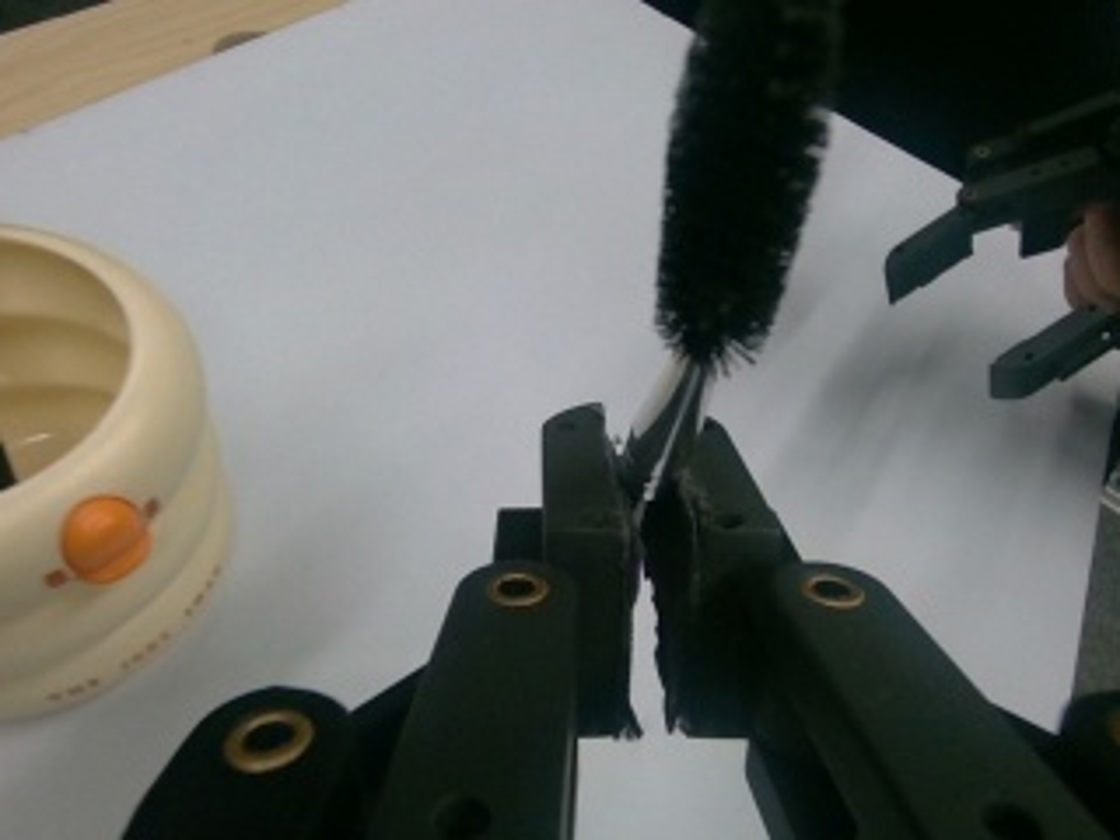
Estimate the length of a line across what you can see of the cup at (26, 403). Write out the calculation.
Physical size ≈ 12.6 cm
Opposite edges: (26, 229), (26, 715)
Apparent size = 715 - 229 = 486 px
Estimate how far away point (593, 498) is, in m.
0.089
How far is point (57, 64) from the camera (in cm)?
39.3
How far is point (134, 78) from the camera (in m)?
0.402
